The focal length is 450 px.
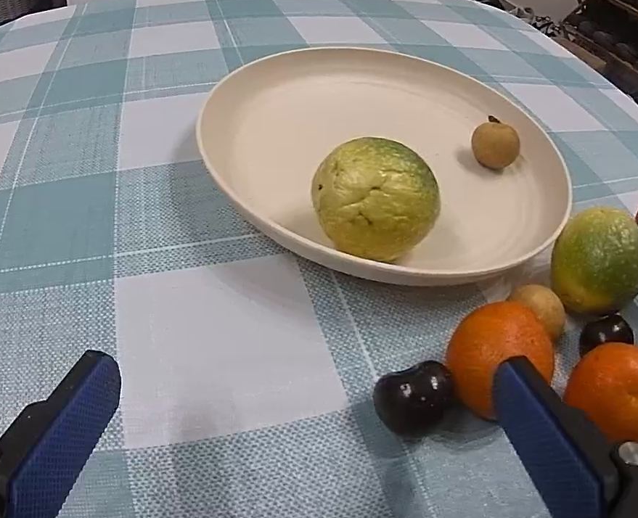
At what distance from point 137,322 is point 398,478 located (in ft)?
0.408

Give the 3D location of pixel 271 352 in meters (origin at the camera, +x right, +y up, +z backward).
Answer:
(-0.020, -0.039, -0.181)

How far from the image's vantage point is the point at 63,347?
16.7cm

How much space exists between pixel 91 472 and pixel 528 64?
1.777ft

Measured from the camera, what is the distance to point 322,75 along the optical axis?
1.032 ft

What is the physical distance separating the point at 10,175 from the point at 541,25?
7.843 feet

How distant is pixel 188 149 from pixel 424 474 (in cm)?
22.2

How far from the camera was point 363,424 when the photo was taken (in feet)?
0.538

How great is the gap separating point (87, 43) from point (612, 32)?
211.5 centimetres

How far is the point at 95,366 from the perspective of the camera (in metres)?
0.096

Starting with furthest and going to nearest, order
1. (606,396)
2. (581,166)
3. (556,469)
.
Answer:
(581,166)
(606,396)
(556,469)

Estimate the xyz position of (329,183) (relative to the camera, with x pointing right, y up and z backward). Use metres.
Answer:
(0.005, 0.031, -0.184)

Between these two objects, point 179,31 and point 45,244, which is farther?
point 179,31

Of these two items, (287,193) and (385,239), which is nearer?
(385,239)

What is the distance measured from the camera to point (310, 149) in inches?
10.49

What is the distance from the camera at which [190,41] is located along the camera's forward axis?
0.372m

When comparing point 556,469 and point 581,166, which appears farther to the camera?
point 581,166

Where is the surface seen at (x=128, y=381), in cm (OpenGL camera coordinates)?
(-7.5, -5.0, -16.3)

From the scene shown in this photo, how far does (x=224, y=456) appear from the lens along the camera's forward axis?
0.149 metres

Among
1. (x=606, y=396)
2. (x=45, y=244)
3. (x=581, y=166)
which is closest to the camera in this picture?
(x=606, y=396)

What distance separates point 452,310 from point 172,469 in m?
0.141

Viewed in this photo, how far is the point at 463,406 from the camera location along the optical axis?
17.1 cm

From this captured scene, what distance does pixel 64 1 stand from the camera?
139.3 centimetres
